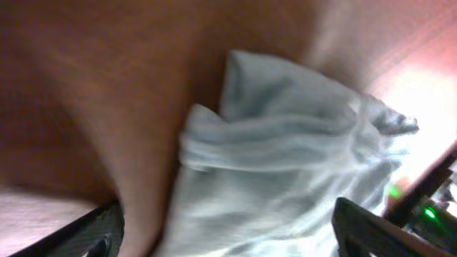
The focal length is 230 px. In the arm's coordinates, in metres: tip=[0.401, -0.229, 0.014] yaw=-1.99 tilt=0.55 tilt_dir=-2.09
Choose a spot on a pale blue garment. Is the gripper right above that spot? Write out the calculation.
Pale blue garment: at (303, 143)
Going straight down, the gripper lands at: (206, 183)
Gap right in the image ~ 0.052 m
Gap up in the image ~ 0.011 m
Image right, in the arm's axes = (cos(yaw), sin(yaw)) = (cos(-1.99), sin(-1.99)) = (-0.407, -0.913)
Image up, in the arm's axes = (-sin(yaw), cos(yaw)) = (0.913, -0.407)
Move = gap right * image right + gap up * image up = 0.052 * (-0.407, -0.913) + 0.011 * (0.913, -0.407) = (-0.011, -0.052) m
Target = tip + move = (0.401, -0.229) + (-0.011, -0.052) = (0.390, -0.281) m
Distance to move = sqrt((-0.011)**2 + (-0.052)**2) = 0.053 m
Lined up (within 0.02 m)? 0.053 >= 0.02, so no
